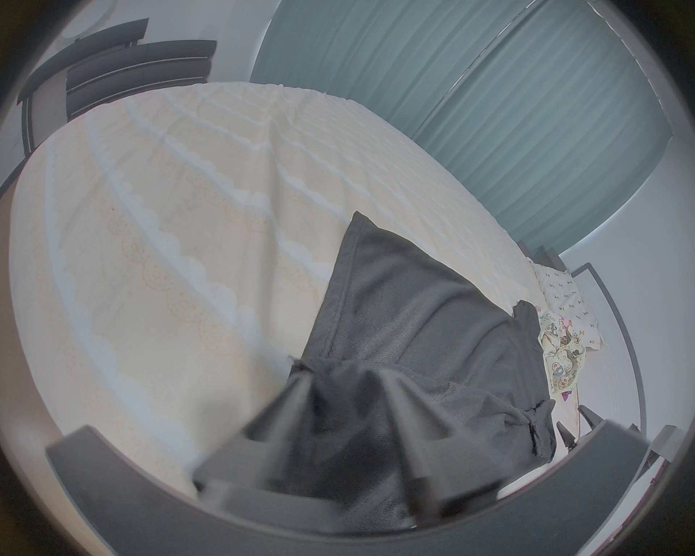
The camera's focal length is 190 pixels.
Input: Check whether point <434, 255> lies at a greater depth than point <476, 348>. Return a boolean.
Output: true
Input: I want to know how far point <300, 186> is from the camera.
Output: around 19.5 cm
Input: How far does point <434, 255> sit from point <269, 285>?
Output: around 23.9 cm
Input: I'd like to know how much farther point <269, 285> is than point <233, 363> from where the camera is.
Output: around 3.4 cm
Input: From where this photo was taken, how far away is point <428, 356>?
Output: around 15.5 cm
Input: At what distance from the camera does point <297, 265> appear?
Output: around 14.4 cm
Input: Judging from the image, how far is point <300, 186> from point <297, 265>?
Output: around 10.7 cm
